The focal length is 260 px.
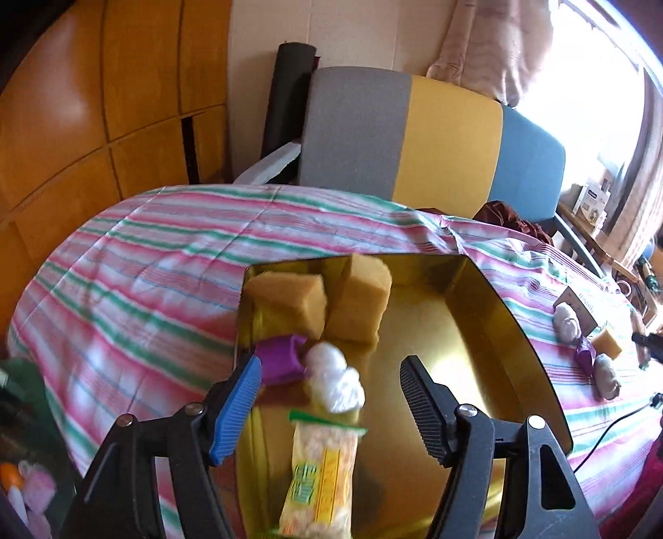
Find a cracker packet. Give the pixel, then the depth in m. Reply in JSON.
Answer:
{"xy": [318, 477], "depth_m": 0.140}

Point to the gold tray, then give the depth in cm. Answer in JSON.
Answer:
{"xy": [509, 322], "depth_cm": 23.0}

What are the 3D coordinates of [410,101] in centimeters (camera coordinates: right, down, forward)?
(29.3, -68.0, 70.2)

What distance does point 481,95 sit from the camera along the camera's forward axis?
0.623m

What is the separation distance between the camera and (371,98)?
726mm

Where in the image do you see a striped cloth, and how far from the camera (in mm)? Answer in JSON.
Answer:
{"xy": [144, 256], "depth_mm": 338}

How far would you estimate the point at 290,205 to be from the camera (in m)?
0.450

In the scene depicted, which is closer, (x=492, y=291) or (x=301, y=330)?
(x=301, y=330)

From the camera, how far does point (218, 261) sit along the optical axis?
1.109ft

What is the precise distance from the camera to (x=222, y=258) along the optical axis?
0.343 metres

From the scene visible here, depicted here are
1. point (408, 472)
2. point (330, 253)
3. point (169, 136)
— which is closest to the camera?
point (408, 472)

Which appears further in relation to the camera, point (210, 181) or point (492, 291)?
point (210, 181)

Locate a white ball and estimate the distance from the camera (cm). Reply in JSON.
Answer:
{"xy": [332, 379], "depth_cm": 18.9}

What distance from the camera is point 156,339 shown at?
23.9 centimetres

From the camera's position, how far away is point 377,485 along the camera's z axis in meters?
0.160

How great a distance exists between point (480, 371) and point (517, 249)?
1.129ft

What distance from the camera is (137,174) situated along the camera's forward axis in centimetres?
63.4

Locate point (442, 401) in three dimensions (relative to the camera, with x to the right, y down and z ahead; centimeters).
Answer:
(4.0, 4.0, 7.8)

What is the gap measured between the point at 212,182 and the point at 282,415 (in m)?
1.206

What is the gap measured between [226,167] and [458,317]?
1.339 meters

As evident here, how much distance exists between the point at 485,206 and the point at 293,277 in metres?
0.685
